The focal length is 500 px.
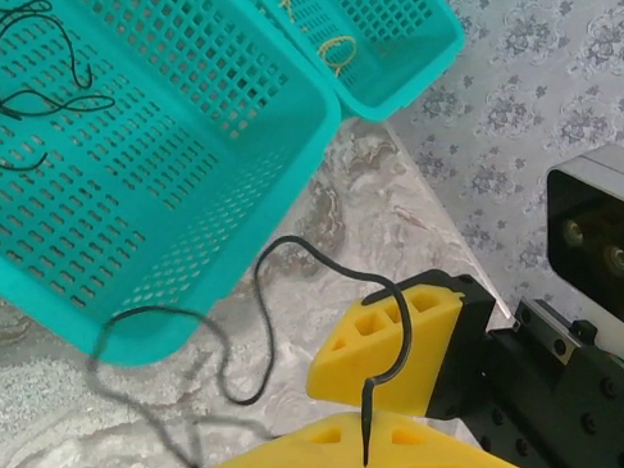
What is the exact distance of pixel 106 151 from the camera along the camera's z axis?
384 mm

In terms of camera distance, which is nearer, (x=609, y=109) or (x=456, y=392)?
(x=456, y=392)

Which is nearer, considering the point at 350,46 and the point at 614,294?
the point at 614,294

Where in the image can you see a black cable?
(272, 348)

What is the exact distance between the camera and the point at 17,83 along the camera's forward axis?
1.200 ft

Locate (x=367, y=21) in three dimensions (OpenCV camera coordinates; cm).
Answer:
(6.6, -25.3, 60.1)

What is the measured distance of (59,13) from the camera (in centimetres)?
40.5

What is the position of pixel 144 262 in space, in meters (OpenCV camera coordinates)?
(-0.117, 0.020, 0.363)

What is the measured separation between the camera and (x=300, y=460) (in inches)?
2.81

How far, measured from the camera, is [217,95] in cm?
42.0

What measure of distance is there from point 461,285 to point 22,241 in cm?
27.7

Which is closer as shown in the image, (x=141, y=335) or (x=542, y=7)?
(x=141, y=335)

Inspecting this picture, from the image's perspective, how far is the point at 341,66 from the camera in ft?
1.883

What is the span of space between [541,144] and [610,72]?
10.3 cm

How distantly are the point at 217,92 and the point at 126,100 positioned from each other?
0.070 m

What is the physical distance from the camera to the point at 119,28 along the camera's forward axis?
41.2 centimetres

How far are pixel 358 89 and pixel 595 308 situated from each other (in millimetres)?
455

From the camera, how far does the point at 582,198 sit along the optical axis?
0.139 metres
